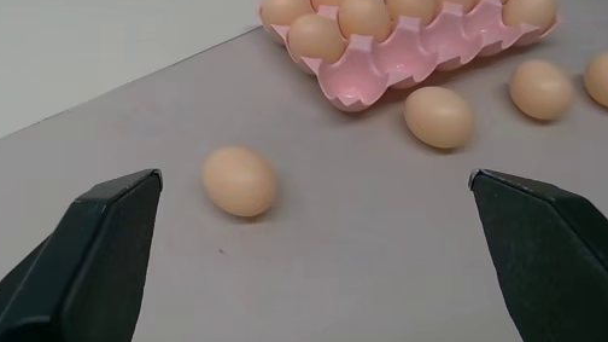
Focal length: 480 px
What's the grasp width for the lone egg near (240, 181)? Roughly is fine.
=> 0.04 meters
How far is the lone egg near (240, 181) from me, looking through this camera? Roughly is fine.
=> 0.26 meters
